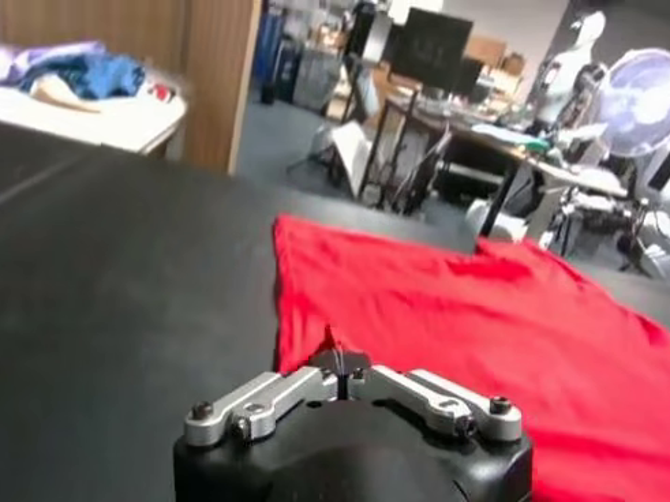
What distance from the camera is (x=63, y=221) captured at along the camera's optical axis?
0.42m

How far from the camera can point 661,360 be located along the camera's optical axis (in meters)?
0.51

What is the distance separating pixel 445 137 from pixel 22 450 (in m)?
2.22

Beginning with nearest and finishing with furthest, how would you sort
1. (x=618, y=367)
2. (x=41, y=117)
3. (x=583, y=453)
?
(x=583, y=453) → (x=618, y=367) → (x=41, y=117)

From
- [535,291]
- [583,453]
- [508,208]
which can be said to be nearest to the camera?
[583,453]

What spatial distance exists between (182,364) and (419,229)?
45.8 centimetres

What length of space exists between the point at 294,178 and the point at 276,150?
646 mm

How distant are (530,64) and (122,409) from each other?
7299mm

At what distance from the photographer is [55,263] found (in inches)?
14.17

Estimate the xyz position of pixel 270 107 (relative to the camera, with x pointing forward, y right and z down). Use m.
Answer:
(5.464, -0.787, -1.757)

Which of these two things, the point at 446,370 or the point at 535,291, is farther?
the point at 535,291

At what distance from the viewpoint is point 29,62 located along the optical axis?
2.488 ft

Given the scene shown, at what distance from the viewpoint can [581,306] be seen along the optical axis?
0.59 m

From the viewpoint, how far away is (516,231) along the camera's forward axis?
2756 millimetres

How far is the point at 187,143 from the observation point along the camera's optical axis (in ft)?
3.94

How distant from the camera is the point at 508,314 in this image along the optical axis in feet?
1.66

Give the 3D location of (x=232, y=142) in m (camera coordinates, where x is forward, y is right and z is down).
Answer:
(1.056, -0.243, -0.256)

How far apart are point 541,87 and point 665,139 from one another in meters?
1.33

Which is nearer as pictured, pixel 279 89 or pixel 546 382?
pixel 546 382

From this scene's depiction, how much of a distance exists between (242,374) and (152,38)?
1.27 meters

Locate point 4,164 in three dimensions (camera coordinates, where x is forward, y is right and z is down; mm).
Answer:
(493, -375, -98)

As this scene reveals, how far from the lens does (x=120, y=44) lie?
1.26 m

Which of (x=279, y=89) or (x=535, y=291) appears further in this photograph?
(x=279, y=89)
